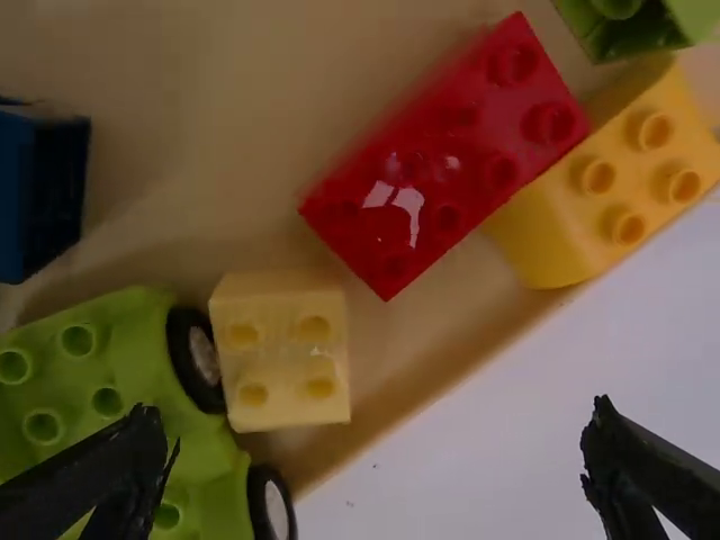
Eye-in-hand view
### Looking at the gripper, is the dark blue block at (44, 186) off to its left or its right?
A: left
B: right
A: left

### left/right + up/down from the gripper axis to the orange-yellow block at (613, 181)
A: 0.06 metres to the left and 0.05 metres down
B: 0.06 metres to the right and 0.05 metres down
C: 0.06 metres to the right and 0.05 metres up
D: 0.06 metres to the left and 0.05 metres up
C: 0.06 metres to the right and 0.05 metres up

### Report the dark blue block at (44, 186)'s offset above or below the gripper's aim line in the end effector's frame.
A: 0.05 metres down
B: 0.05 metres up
B: 0.05 metres up

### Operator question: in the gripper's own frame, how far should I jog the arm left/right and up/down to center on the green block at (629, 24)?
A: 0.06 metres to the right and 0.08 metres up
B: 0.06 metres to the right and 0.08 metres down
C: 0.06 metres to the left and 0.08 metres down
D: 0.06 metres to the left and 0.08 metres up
A: 0.06 metres to the right and 0.08 metres up

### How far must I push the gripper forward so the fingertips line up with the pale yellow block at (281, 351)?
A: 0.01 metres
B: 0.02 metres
B: 0.02 metres

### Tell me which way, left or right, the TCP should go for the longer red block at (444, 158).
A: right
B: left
A: right

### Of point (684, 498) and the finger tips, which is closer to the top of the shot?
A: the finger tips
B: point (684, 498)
A: the finger tips

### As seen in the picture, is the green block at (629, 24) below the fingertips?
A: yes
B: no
B: no

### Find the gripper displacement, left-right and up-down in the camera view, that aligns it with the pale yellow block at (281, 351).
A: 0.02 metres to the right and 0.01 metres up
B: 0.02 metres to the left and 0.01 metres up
B: 0.02 metres to the left and 0.01 metres up

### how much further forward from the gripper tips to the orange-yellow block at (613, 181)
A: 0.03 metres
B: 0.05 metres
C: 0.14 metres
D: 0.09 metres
A: 0.03 metres

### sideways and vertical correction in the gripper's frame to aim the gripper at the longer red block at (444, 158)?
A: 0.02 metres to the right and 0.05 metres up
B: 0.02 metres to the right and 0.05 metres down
A: 0.02 metres to the right and 0.05 metres up

